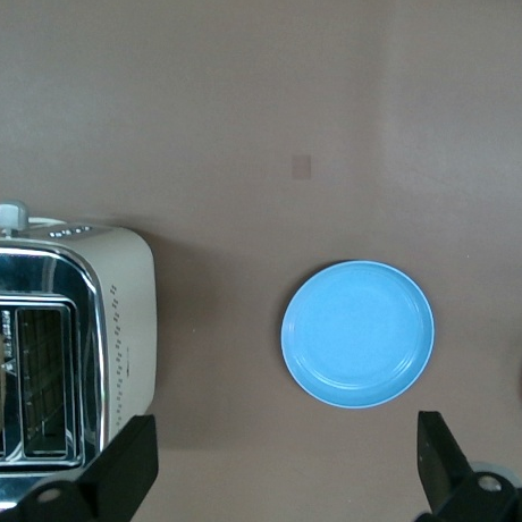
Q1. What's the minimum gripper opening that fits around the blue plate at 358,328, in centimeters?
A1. 19.9 centimeters

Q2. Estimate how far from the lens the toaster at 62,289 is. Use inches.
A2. 14.5 inches

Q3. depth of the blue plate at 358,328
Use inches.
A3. 22.9 inches

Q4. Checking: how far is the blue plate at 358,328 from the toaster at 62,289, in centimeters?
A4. 34.9 centimeters

